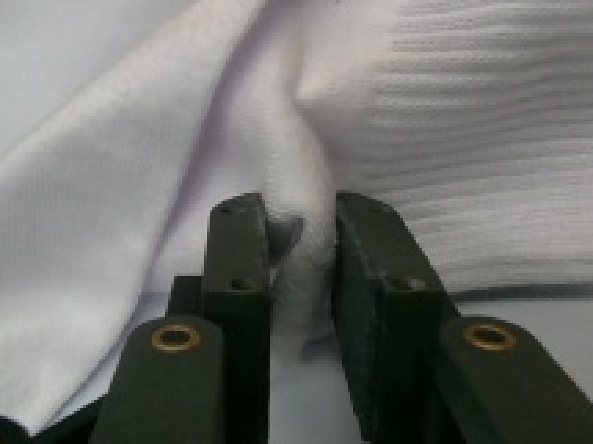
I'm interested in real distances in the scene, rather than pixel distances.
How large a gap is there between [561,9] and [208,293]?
0.066 metres

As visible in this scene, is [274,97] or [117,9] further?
[117,9]

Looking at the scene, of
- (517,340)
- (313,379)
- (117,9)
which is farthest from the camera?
(117,9)

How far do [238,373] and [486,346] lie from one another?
1.18 inches

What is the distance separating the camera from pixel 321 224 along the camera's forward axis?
9.5 cm

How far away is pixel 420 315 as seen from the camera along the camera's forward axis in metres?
0.075

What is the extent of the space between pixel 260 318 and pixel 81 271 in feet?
0.173

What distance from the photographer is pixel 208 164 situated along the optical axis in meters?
0.107

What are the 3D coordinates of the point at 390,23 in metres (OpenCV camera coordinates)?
(0.015, -0.031, 0.096)

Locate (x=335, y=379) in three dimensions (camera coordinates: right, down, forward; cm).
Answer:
(0.6, 2.6, 10.1)

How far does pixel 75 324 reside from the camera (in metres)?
0.113

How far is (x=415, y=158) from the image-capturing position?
0.100 meters

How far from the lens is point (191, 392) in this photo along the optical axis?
6.1 cm

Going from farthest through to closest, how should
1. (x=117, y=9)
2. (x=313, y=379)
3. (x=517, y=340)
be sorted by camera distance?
(x=117, y=9) → (x=313, y=379) → (x=517, y=340)

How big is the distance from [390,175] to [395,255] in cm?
2.3

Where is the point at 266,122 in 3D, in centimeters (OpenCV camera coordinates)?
(-0.5, -1.6, 9.7)

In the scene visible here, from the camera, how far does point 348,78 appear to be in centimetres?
9.6

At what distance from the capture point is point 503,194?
99mm

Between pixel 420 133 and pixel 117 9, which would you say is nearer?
pixel 420 133

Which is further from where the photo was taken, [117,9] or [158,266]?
[117,9]

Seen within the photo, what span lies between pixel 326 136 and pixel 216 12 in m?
0.027

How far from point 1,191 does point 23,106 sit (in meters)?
0.090

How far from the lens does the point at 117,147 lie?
0.099 m
